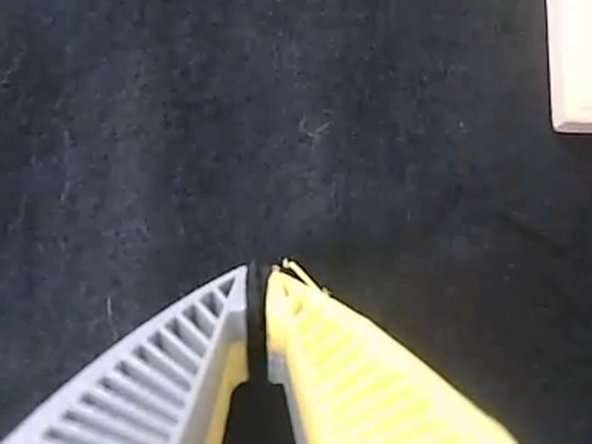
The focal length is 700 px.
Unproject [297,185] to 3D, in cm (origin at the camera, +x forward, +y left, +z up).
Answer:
(13.8, 0.0, 0.7)

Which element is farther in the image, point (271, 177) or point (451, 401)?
point (271, 177)

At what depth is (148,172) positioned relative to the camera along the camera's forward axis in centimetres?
13.8

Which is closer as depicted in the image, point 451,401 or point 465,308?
point 451,401

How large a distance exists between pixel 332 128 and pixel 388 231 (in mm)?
23

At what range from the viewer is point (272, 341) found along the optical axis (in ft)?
0.39

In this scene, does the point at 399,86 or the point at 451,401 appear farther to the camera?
the point at 399,86

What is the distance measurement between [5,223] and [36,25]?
0.133 ft

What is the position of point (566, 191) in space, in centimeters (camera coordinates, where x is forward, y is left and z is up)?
(13.8, -5.3, 0.6)

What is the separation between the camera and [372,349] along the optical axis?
104 mm

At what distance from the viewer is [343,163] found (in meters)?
0.14

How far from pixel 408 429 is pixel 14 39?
0.11 metres

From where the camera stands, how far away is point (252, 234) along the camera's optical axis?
137mm

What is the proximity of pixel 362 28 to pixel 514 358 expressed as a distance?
71 mm

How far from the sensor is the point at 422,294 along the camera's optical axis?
5.40 inches

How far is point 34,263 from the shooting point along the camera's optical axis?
13.8 cm

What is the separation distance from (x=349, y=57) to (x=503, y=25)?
3.2 centimetres

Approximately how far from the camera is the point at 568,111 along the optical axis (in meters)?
0.14

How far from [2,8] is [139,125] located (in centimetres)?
3.7

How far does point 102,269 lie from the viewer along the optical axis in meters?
0.14

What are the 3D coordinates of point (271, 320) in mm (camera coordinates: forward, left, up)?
(119, 4, -16)
